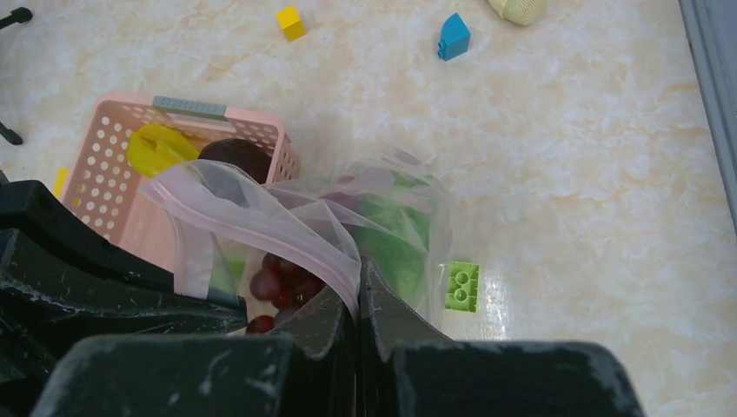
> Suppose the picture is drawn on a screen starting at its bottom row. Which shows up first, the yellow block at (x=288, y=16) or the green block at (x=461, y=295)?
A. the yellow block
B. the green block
B. the green block
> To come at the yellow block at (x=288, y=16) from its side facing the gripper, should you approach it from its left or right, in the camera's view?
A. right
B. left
A. right
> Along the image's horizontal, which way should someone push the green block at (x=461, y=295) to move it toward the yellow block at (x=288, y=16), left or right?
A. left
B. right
A. left
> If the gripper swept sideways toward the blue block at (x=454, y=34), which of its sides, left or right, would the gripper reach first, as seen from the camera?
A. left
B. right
A. left
